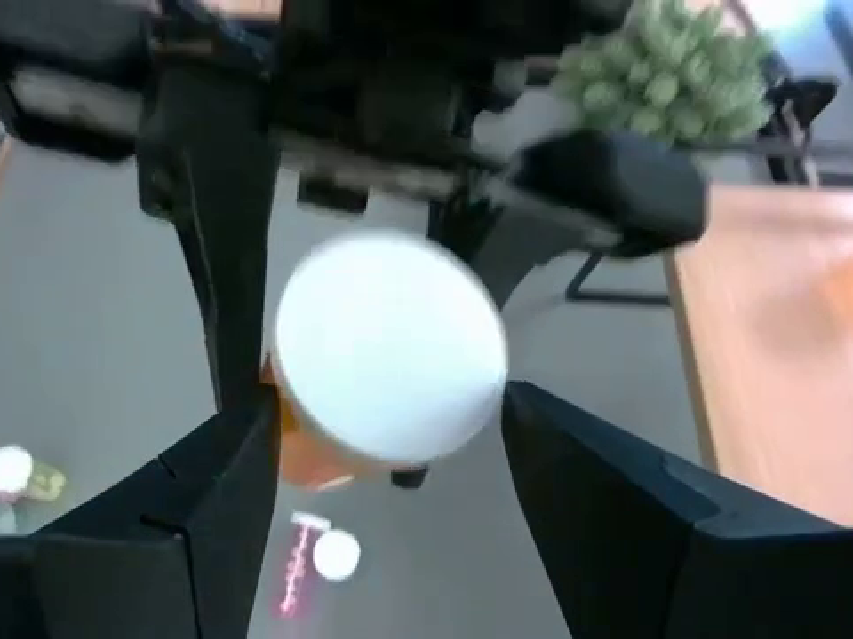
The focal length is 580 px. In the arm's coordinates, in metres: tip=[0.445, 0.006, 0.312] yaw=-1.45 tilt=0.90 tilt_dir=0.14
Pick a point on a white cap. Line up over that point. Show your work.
White cap: at (391, 339)
Going straight down, the gripper lands at: (404, 416)
Offset right in the picture ≈ -0.003 m
Offset up in the picture ≈ 0.010 m
Picture right, in the arm's axes = (cos(yaw), sin(yaw)) = (cos(-1.45), sin(-1.45)) = (0.121, -0.993)
Picture up, in the arm's axes = (-sin(yaw), cos(yaw)) = (0.993, 0.121)
Move = offset right × picture right + offset up × picture up = -0.003 × (0.121, -0.993) + 0.010 × (0.993, 0.121) = (0.010, 0.004) m
New position = tip + move = (0.445, 0.006) + (0.010, 0.004) = (0.455, 0.010) m
Length of the move = √(0.010² + 0.004²) = 0.011 m
Lined up before the move (within 0.02 m)? 0.011 < 0.02, so yes
